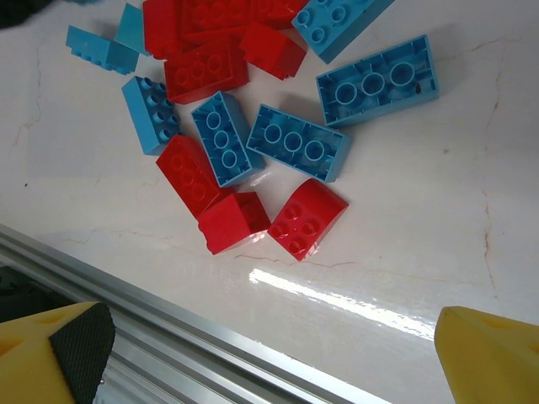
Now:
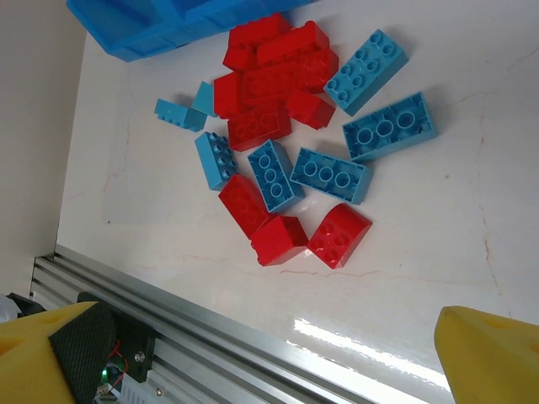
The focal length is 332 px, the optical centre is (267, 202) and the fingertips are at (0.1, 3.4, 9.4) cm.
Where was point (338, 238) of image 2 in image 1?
[306, 225]
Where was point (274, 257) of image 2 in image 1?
[226, 244]
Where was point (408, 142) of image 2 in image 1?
[401, 104]
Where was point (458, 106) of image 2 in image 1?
[468, 57]
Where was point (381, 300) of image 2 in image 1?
[356, 295]
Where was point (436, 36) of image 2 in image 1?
out of view
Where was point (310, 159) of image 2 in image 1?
[273, 120]
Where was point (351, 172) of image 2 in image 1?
[326, 140]
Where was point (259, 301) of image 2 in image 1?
[211, 288]
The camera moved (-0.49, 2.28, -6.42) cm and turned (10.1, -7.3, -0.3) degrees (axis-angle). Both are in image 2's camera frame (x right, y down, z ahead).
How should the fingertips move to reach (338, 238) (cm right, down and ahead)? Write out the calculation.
In image 1: (306, 225)
Lens distortion: small
Corrected for the turn = (306, 225) rotated by (-10.1, 7.3, 0.3) degrees = (351, 287)
Shift in y = 287 - 238 = 49 px
Pixels from centre = 287 - 202 = 85 px
Depth = (focal length × move down - pixels from centre × move ahead) / shift = (332 × 2.28 - 85 × (-6.42)) / 49 = (756.96 - (-545.7)) / 49 = 1302.66 / 49 = 26.6 cm
Right of the camera = (x - centre x) × depth / focal length = (338 - 267) × 26.6 / 332 = 5.7 cm
Down from the camera = (y - centre y) × depth / focal length = (238 - 202) × 26.6 / 332 = 2.9 cm
Offset = (right, down, depth) - fingertips = (5.7, 2.9, 26.6) - (0.1, 3.4, 9.4) = (5.6, -0.5, 17.2) cm
Would closing now pinch that exact spot? no
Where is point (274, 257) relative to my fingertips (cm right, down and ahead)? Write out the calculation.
In image 1: (226, 244)
Lens distortion: small
Corrected for the turn = (226, 244) rotated by (-10.1, 7.3, 0.3) degrees = (267, 305)
Shift in y = 305 - 257 = 48 px
Pixels from centre = 305 - 202 = 103 px
Depth = (focal length × move down - pixels from centre × move ahead) / shift = (332 × 2.28 - 103 × (-6.42)) / 48 = (756.96 - (-661.26)) / 48 = 1418.22 / 48 = 29.5 cm
Right of the camera = (x - centre x) × depth / focal length = (274 - 267) × 29.5 / 332 = 0.6 cm
Down from the camera = (y - centre y) × depth / focal length = (257 - 202) × 29.5 / 332 = 4.9 cm
Offset = (right, down, depth) - fingertips = (0.6, 4.9, 29.5) - (0.1, 3.4, 9.4) = (0.5, 1.5, 20.1) cm
Would closing now pinch that exact spot? no
